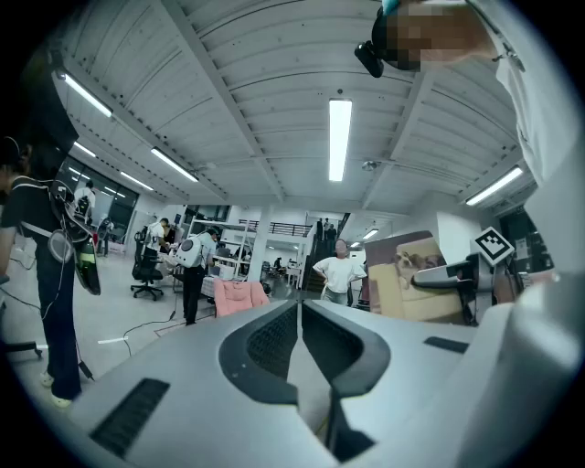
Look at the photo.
Q1. Is the camera more than 4 ft away from point (191, 153)?
A1. yes

Q2. The book located at (395, 300) vs point (240, 182), which is nearer the lens?
A2. the book located at (395, 300)

Q3. So how far is point (191, 153) from the book located at (395, 300)?
A3. 11.1 ft

Q4. the depth at point (372, 173)?
A4. 6.9 ft

Q5. Report the depth value at point (182, 129).
A5. 5.0 ft

